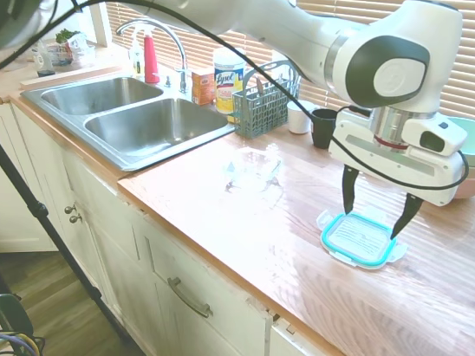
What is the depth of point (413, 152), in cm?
46.7
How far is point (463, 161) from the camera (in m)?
0.455
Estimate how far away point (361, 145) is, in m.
0.535
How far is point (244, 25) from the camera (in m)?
0.399
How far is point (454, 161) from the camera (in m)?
0.439
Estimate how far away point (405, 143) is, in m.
0.476
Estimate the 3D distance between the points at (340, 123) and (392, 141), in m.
0.095
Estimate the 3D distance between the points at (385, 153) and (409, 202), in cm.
8.1
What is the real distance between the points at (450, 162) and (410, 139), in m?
0.056
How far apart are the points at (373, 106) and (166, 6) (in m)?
0.258
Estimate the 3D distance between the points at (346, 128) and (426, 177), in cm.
13.9
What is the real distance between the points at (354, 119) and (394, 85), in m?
0.148
